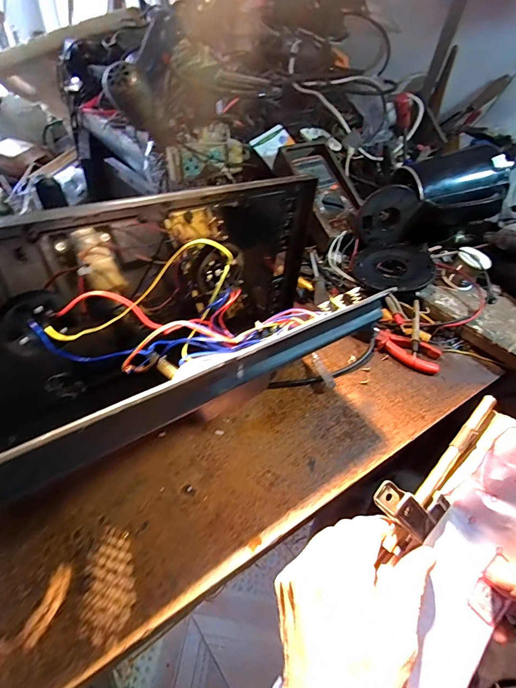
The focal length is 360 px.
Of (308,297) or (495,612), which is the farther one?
(308,297)

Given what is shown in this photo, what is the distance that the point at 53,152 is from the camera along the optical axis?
2.148m

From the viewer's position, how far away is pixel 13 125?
86.99 inches

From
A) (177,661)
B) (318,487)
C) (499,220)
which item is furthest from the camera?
(177,661)

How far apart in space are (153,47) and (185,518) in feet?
1.994

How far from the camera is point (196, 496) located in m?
0.321

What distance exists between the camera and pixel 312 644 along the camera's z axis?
0.728ft

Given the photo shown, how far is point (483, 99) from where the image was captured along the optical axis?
104.9 cm

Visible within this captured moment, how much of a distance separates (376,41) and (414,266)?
3.732ft

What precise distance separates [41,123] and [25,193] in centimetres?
63.9

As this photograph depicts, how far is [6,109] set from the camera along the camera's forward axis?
2139 mm

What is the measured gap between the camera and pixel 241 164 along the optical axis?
0.691m

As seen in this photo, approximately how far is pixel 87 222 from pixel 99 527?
0.238 metres

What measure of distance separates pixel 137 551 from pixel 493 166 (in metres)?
0.791

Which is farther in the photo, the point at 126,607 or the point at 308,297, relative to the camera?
the point at 308,297

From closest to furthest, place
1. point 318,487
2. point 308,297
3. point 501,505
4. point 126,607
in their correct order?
point 126,607
point 501,505
point 318,487
point 308,297

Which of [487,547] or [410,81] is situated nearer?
[487,547]

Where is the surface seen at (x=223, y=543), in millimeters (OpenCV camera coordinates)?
(-28, 164, 298)

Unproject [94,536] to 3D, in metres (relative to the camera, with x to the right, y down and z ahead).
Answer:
(-0.129, 0.153, 0.287)

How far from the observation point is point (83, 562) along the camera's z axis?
27.3 cm

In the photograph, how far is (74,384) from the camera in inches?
13.41

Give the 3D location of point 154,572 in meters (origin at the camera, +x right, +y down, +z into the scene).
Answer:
(-0.078, 0.174, 0.275)

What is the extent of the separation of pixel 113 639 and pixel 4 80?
1.911m
